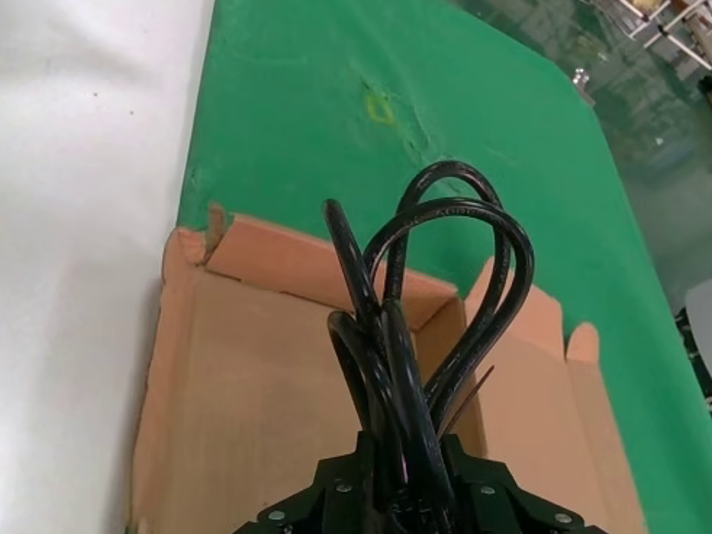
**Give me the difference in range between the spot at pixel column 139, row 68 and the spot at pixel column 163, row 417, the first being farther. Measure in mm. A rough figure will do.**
It's 134 mm farther away.

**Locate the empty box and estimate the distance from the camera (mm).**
column 253, row 389, 348 mm

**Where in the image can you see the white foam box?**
I don't see any white foam box in this image.

